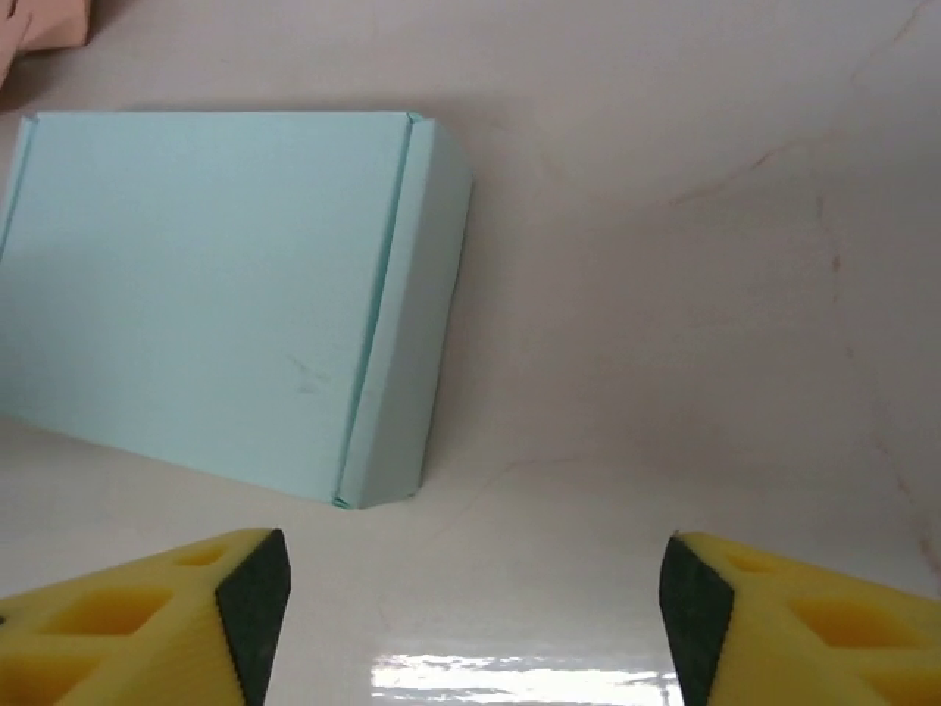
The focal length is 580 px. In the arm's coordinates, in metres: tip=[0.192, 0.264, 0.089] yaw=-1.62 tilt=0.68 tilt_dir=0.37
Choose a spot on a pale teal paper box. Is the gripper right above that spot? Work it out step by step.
Pale teal paper box: pixel (227, 283)
Spot straight below the gripper: (557, 507)
Offset right in the picture ≈ -0.084 m
Offset up in the picture ≈ 0.062 m
Picture right, in the arm's axes = (cos(yaw), sin(yaw)) = (cos(-1.62), sin(-1.62)) = (-0.049, -0.999)
Picture up, in the arm's axes = (-sin(yaw), cos(yaw)) = (0.999, -0.049)
Move = offset right × picture right + offset up × picture up = -0.084 × (-0.049, -0.999) + 0.062 × (0.999, -0.049) = (0.066, 0.081) m
Goal = tip + move = (0.192, 0.264) + (0.066, 0.081) = (0.258, 0.345) m
Length of the move = √(0.066² + 0.081²) = 0.104 m
Lined up (within 0.02 m)? 0.104 ≥ 0.02, so no
